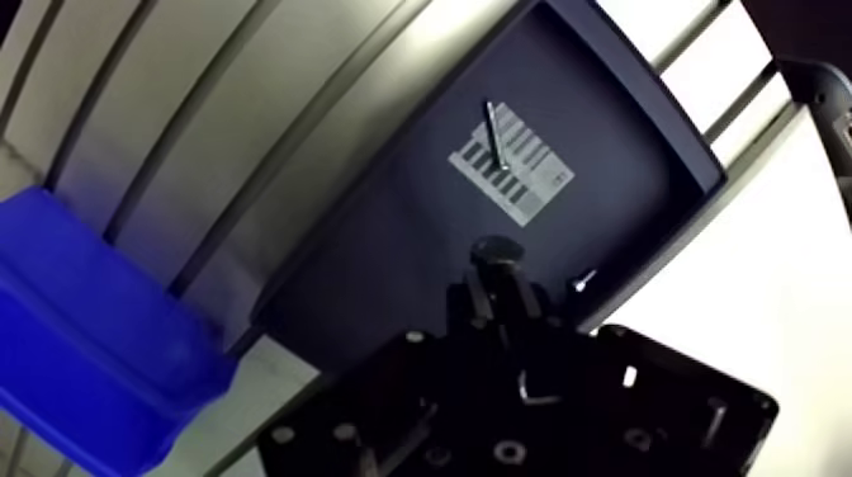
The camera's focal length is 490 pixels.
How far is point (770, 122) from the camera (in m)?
0.213
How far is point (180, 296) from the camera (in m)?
0.252
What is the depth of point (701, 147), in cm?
18.9
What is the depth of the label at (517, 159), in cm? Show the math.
True size ~ 3.6 cm
Edges: (484, 193), (539, 138)
Apparent size = sqrt((539 - 484)**2 + (193 - 138)**2) = 78 px
Depth = focal length * true size / apparent size = 490 * 3.6 / 78 = 22.6 cm
